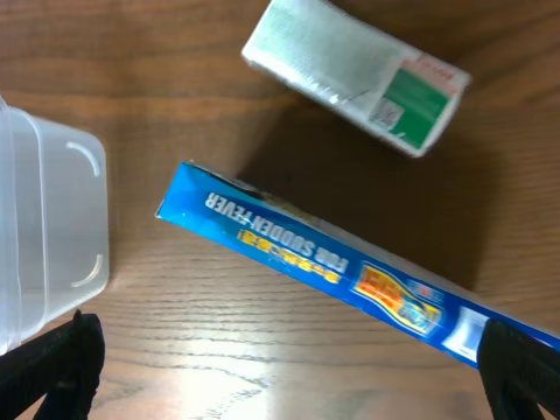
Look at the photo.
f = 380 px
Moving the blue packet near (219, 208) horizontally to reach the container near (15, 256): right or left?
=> left
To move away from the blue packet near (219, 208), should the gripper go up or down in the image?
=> down
